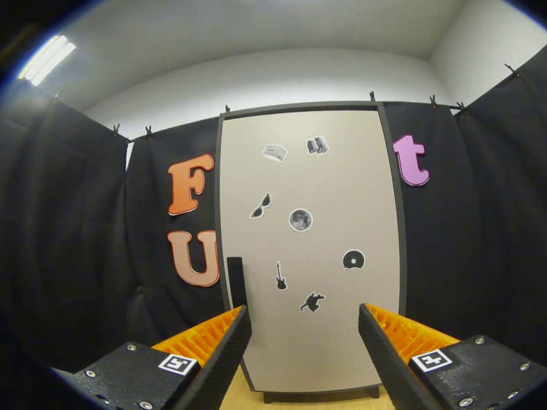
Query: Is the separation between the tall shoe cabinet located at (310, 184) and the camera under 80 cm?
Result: Yes.
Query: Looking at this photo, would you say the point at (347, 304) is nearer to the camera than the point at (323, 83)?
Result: Yes.
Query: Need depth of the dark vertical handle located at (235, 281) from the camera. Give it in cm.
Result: 43.0 cm.
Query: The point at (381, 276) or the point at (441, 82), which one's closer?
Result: The point at (381, 276).
